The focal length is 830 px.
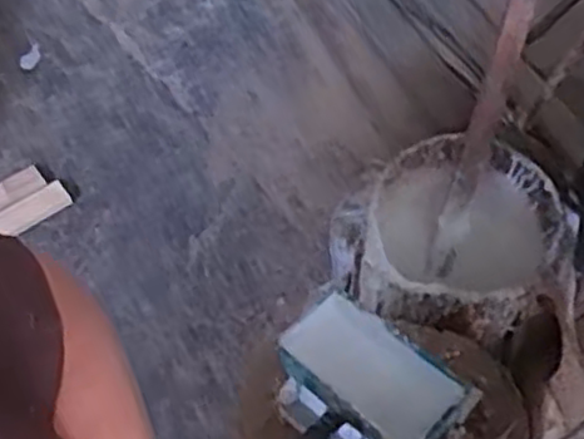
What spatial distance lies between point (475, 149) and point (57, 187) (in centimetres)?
95.8

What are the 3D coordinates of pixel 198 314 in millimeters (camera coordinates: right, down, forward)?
(-186, 189, 1643)

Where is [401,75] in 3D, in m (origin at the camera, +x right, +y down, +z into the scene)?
(0.263, -0.345, 2.011)

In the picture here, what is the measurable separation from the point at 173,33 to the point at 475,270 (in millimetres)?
1105

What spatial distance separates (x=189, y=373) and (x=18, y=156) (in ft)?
2.30

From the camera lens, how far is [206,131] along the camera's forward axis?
6.178 feet

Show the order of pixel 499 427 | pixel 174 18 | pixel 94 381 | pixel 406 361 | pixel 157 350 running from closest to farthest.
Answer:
pixel 94 381 → pixel 406 361 → pixel 499 427 → pixel 157 350 → pixel 174 18

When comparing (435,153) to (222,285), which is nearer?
(435,153)

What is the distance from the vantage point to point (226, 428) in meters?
1.47

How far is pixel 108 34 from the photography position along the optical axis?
208.1 cm

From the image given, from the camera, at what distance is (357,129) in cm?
192.2

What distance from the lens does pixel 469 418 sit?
103.4 cm

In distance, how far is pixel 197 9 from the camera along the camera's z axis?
215.3 cm

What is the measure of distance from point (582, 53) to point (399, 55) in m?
0.49

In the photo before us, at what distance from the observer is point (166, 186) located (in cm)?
182.0

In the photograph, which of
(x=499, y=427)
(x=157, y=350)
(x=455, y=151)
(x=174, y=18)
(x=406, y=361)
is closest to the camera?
(x=406, y=361)

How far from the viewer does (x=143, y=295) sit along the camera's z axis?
1.67 meters

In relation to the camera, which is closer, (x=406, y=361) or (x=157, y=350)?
(x=406, y=361)

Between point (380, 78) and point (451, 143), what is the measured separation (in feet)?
2.43

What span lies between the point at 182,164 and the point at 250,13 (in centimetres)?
54.8

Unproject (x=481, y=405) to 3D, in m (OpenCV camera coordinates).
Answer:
(0.234, 0.230, 1.041)

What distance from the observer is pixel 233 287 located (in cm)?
166.9

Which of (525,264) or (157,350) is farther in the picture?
(157,350)
